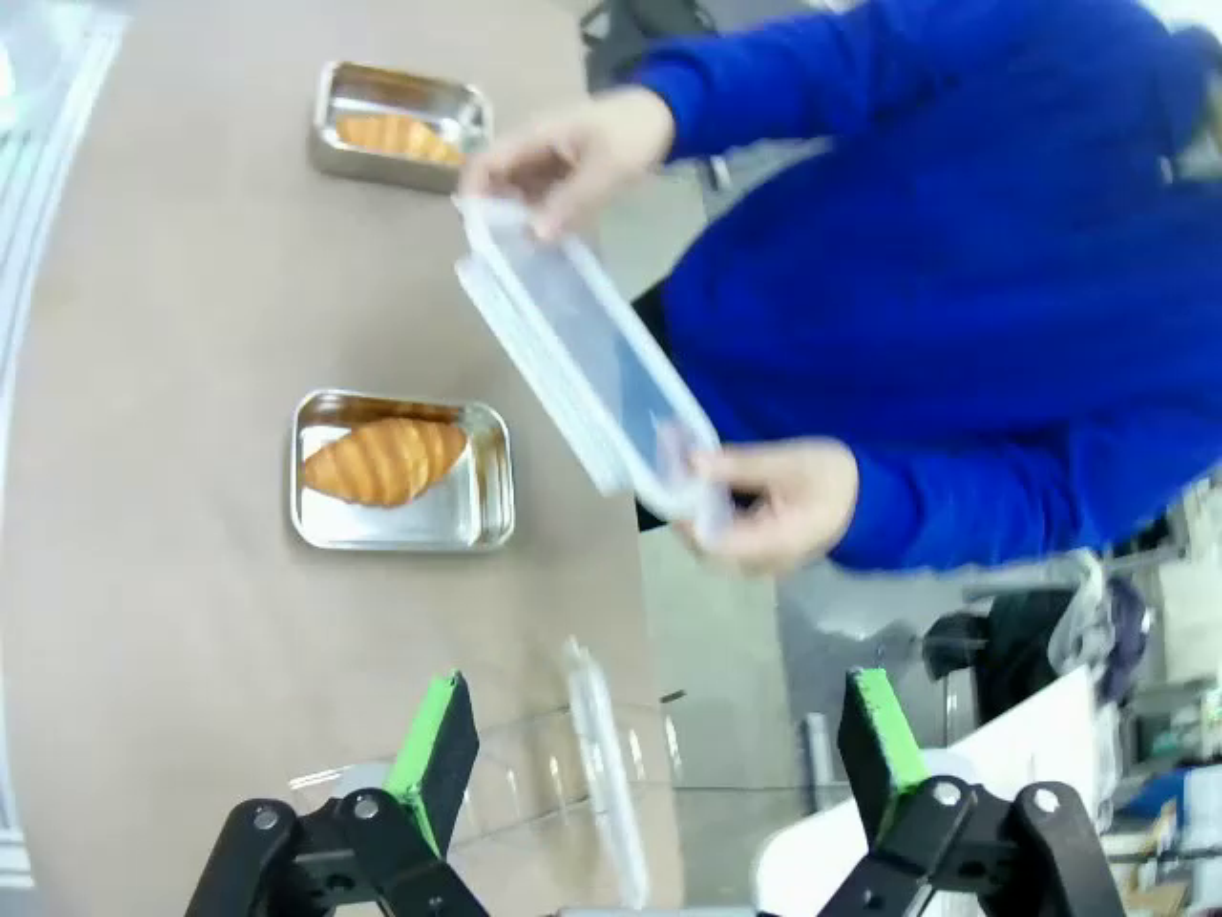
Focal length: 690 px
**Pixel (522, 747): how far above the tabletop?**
Its height is 0.000m.

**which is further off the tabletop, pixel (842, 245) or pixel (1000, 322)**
Pixel (1000, 322) is higher.

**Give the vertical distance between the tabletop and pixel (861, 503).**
It's 0.316m up.

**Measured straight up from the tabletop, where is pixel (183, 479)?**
It's 0.000m up.

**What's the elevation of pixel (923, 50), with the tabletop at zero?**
It's 0.442m up.

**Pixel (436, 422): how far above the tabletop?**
Its height is 0.027m.

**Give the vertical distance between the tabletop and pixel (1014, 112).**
It's 0.476m up.

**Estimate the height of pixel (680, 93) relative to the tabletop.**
It's 0.337m up.

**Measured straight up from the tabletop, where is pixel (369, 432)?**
It's 0.037m up.

